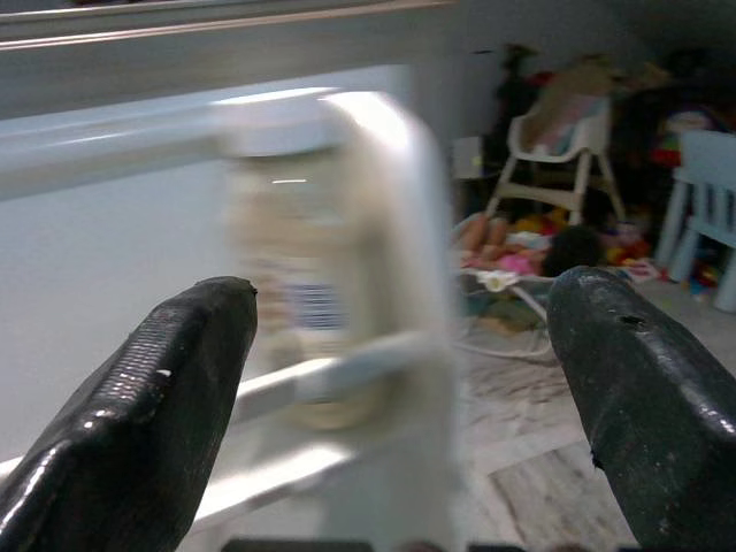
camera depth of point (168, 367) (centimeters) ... 6.3
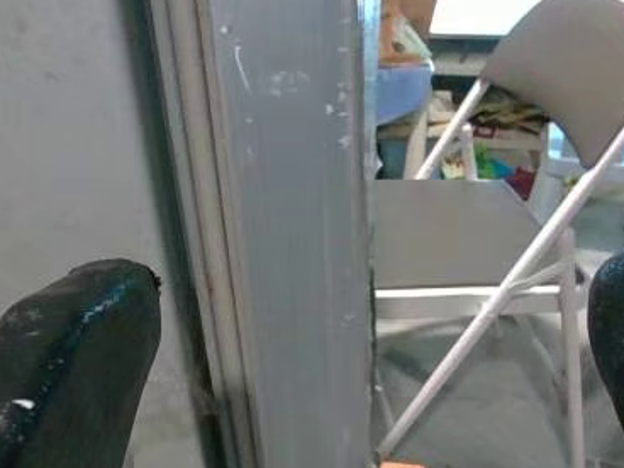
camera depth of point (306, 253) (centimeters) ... 18.6
